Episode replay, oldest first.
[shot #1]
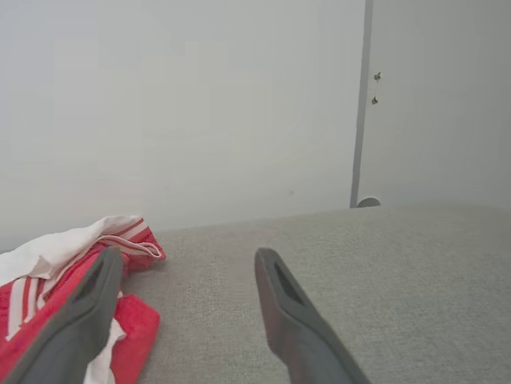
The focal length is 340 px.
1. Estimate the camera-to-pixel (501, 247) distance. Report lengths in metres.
0.347
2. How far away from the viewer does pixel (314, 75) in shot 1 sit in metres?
0.540
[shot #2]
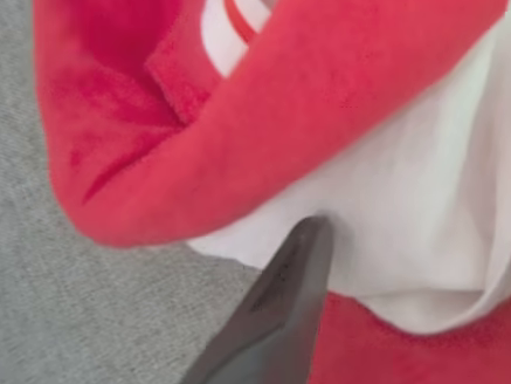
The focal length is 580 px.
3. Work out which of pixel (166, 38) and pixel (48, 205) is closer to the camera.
pixel (166, 38)
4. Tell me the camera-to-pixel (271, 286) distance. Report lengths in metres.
0.094
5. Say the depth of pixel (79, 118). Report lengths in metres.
0.117
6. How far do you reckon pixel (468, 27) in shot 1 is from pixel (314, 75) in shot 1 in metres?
0.255
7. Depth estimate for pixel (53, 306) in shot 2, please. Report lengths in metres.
0.175
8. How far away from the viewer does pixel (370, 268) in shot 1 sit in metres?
0.311
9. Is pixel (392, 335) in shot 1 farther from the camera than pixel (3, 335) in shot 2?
yep
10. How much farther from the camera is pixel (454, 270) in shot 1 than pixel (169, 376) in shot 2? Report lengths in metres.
0.148
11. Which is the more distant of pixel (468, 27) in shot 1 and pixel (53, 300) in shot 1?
pixel (468, 27) in shot 1
